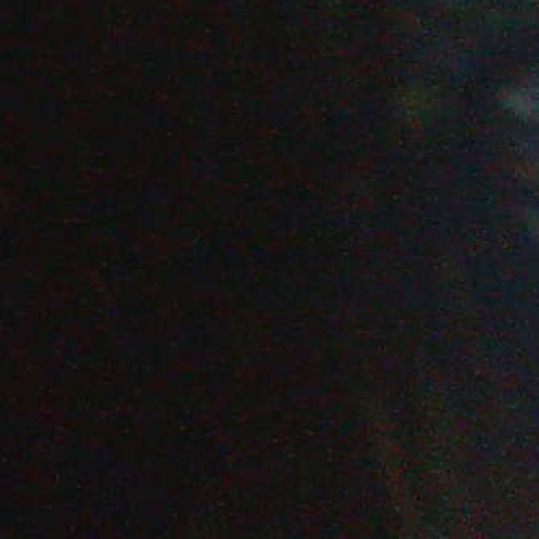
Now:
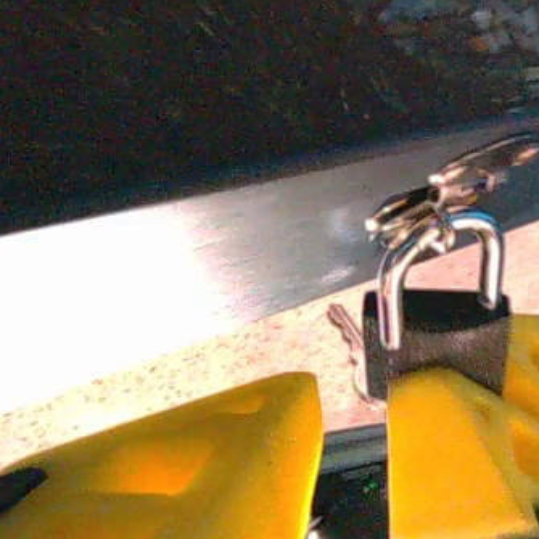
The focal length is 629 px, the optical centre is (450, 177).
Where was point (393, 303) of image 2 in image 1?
moved
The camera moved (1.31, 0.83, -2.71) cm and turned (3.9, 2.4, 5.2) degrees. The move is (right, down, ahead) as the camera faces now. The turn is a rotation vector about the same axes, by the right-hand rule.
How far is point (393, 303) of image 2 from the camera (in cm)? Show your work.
In image 1: it moved, so can't triangulate
Depth by eye ≈ 12.3 cm
